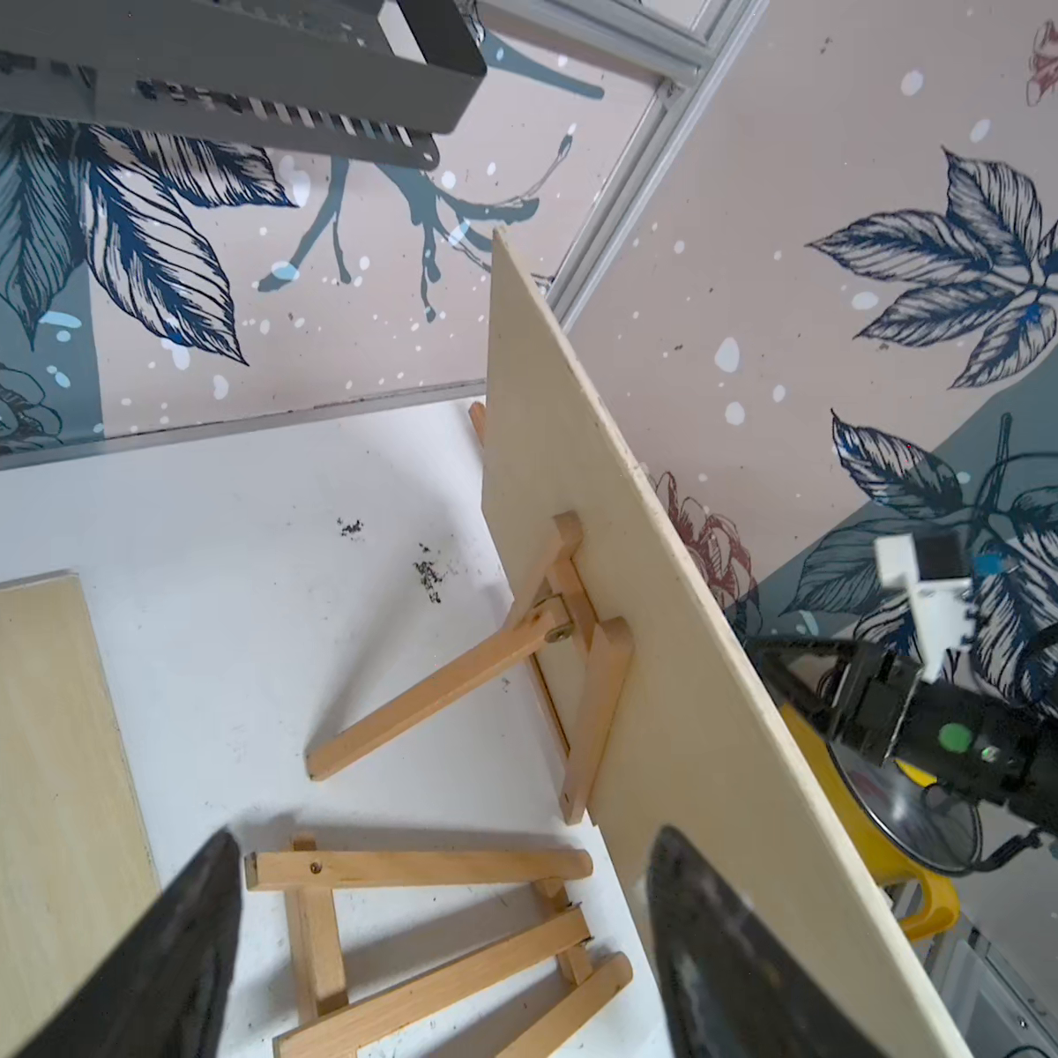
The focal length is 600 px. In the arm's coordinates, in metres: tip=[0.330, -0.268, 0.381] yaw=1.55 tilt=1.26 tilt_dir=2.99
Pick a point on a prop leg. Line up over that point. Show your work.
Prop leg: pixel (425, 698)
Spot straight below the gripper: (194, 1045)
Error right in the picture ≈ 0.094 m
Error up in the picture ≈ 0.166 m
Picture right, in the arm's axes = (cos(yaw), sin(yaw)) = (cos(1.55), sin(1.55)) = (0.021, 1.000)
Picture up, in the arm's axes = (-sin(yaw), cos(yaw)) = (-1.000, 0.021)
Move = error right × picture right + error up × picture up = 0.094 × (0.021, 1.000) + 0.166 × (-1.000, 0.021) = (-0.164, 0.097) m
Target = tip + move = (0.330, -0.268) + (-0.164, 0.097) = (0.166, -0.171) m
Length of the move = √((-0.164)² + 0.097²) = 0.191 m
Lined up already (within 0.02 m)? 0.191 ≥ 0.02, so no
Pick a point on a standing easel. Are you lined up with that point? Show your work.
Standing easel: pixel (570, 632)
Spot straight below the gripper: (194, 1045)
Error right in the picture ≈ 0.155 m
Error up in the picture ≈ 0.178 m
Picture right, in the arm's axes = (cos(yaw), sin(yaw)) = (cos(1.55), sin(1.55)) = (0.021, 1.000)
Picture up, in the arm's axes = (-sin(yaw), cos(yaw)) = (-1.000, 0.021)
Move = error right × picture right + error up × picture up = 0.155 × (0.021, 1.000) + 0.178 × (-1.000, 0.021) = (-0.175, 0.159) m
Target = tip + move = (0.330, -0.268) + (-0.175, 0.159) = (0.155, -0.109) m
Length of the move = √((-0.175)² + 0.159²) = 0.236 m
Lined up (within 0.02 m)? 0.236 ≥ 0.02, so no
